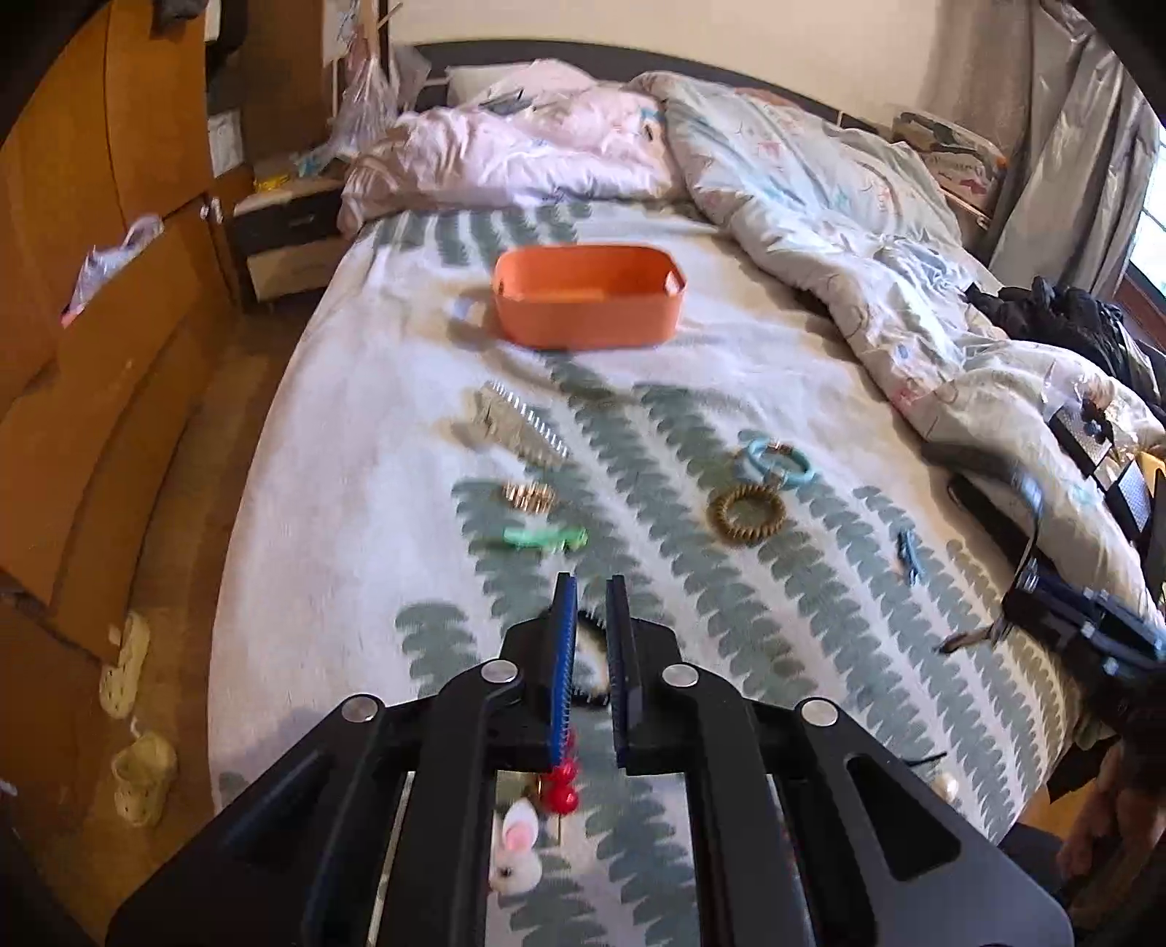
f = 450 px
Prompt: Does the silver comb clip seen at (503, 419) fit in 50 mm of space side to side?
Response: Yes

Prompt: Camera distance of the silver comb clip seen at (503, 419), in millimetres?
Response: Roughly 356 mm.

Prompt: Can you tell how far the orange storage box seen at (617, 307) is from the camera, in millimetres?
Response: Maybe 418 mm.

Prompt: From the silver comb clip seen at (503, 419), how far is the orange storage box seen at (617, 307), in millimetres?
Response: Somewhere around 165 mm.

